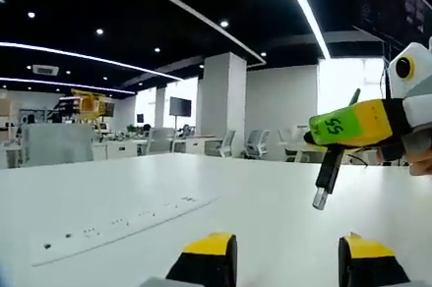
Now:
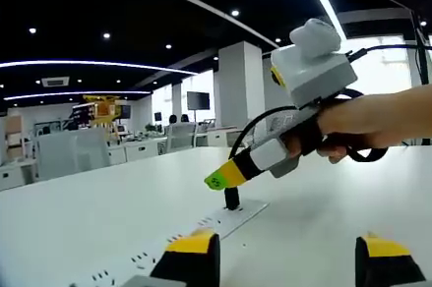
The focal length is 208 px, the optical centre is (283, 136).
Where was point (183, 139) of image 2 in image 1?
[162, 143]
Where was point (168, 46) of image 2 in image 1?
[157, 50]
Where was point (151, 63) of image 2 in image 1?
[138, 64]
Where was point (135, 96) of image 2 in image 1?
[119, 95]
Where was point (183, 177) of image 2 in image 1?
[157, 175]
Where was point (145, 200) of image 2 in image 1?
[125, 189]
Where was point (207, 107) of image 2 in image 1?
[188, 114]
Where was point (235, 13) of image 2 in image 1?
[224, 24]
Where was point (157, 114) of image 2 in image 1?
[140, 116]
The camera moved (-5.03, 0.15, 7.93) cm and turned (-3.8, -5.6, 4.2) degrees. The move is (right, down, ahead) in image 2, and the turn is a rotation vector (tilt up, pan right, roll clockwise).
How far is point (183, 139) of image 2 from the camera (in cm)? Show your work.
In image 1: (162, 143)
Lens distortion: too large to triangulate
Depth by eye ≈ 225.7 cm
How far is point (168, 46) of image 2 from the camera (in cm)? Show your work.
In image 1: (157, 50)
Lens distortion: too large to triangulate
Depth by eye ≈ 383.5 cm
